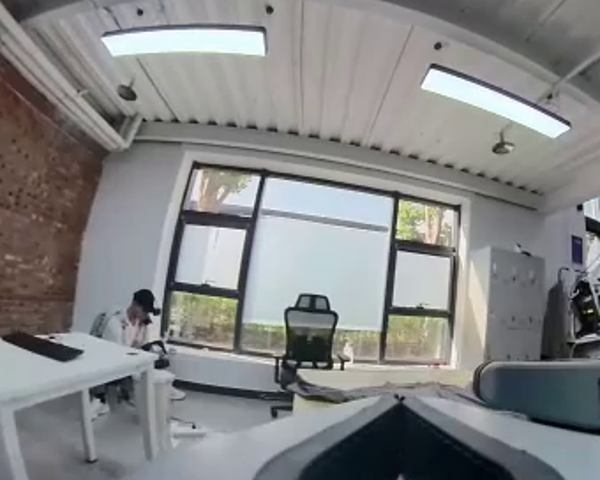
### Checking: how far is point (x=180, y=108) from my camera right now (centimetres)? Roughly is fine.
Depth: 292 cm.

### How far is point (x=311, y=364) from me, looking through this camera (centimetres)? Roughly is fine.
Approximately 244 cm.

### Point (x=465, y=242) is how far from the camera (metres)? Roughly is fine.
2.89 m.

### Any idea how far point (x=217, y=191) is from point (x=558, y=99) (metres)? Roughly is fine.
It comes to 3.68 m.

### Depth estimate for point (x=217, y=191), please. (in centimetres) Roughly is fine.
Estimated at 345 cm.

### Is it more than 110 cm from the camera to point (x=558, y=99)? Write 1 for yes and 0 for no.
1

